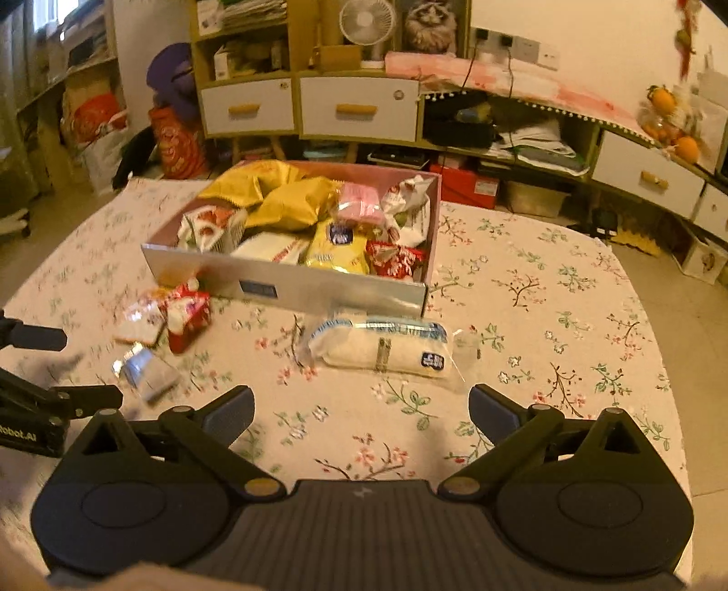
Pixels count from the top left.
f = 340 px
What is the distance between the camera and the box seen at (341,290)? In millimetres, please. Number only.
235
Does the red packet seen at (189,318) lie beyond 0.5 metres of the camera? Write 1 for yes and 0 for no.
0
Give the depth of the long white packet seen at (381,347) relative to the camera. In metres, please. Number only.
0.218
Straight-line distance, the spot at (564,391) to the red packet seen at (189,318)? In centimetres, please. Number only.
27.8
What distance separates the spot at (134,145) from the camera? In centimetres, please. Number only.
112.7
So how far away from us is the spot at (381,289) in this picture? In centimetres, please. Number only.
22.7
